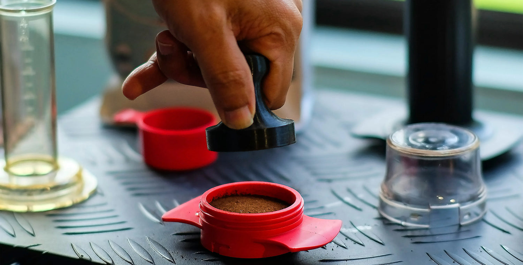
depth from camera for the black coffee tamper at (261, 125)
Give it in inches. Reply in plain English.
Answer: Relative to the camera, the black coffee tamper at (261, 125) sits at a depth of 17.5 inches.
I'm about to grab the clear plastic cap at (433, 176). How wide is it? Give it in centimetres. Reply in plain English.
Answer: The breadth of the clear plastic cap at (433, 176) is about 6.0 centimetres.
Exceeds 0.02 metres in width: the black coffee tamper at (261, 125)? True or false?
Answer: True
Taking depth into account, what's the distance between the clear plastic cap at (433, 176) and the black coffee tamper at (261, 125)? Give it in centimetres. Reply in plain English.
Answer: The distance separating the clear plastic cap at (433, 176) and the black coffee tamper at (261, 125) is roughly 14.4 centimetres.
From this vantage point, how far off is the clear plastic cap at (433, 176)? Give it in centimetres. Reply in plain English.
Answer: In this image, the depth of the clear plastic cap at (433, 176) is roughly 53.7 centimetres.
